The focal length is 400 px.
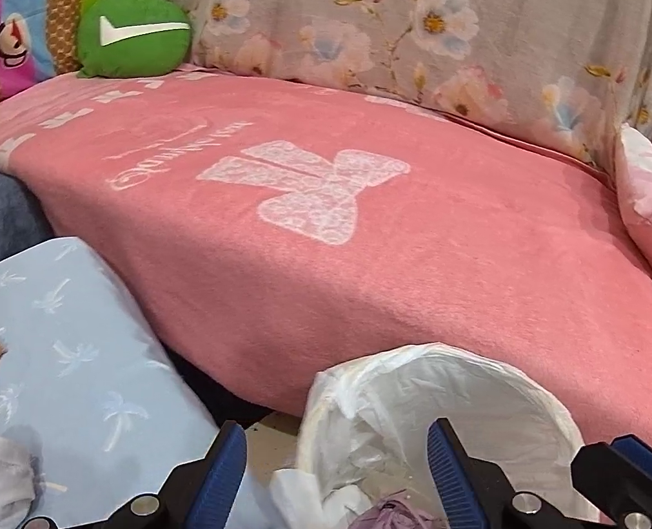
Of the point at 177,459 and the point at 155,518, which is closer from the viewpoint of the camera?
the point at 155,518

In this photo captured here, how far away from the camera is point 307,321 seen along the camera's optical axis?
0.40m

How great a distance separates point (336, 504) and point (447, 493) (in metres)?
0.37

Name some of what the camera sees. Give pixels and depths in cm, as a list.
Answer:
- pink blanket (362, 240): 41.3 cm
- white tick (133, 33): 90.5 cm
- light-blue patterned cushion (85, 317): 33.1 cm
- white plastic liner (491, 381): 33.7 cm

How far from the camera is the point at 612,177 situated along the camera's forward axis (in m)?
0.75

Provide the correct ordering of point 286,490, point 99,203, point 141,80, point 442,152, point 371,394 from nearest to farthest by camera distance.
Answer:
point 286,490 → point 371,394 → point 99,203 → point 442,152 → point 141,80

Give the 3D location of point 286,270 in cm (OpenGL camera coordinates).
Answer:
(-3.9, -0.6, -38.4)

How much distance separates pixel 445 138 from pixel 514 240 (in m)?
0.34

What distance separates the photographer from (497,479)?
3.07 inches

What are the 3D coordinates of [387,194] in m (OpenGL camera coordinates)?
(0.078, 0.092, -0.506)

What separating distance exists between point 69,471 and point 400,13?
97.6 cm

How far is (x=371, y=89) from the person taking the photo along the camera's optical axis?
3.066 feet

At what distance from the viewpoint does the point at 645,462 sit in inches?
3.88

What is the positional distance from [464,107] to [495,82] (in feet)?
0.35

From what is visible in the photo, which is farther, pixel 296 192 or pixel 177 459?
pixel 296 192

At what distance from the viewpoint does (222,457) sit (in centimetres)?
9.1

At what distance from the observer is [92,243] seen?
1.660ft

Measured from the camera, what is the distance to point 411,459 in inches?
16.76
